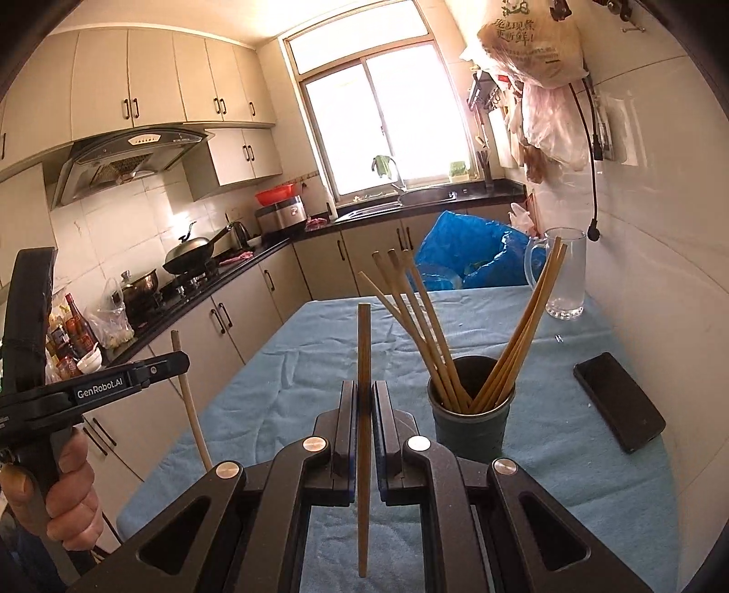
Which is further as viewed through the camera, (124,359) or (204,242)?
(204,242)

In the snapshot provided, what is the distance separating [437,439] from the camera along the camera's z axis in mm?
261

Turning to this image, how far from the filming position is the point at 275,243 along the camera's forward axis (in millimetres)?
1661

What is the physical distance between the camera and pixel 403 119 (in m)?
1.663

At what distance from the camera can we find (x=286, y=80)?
160.5 centimetres

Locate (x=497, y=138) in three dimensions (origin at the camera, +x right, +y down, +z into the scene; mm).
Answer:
(830, -1062, 1281)

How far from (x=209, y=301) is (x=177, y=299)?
17.6cm

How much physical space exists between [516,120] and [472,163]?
1126mm

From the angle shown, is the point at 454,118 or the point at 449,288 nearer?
the point at 449,288

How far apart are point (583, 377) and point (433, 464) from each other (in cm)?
35.7

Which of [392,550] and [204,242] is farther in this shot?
[204,242]

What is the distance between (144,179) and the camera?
1.174 m

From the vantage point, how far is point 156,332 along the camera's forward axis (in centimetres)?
86.8

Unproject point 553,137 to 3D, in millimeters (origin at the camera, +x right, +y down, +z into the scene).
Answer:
(470, -434, 450)

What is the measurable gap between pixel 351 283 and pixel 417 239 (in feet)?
1.690

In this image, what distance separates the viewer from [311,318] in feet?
2.198

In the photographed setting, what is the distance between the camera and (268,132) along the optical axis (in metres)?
1.850
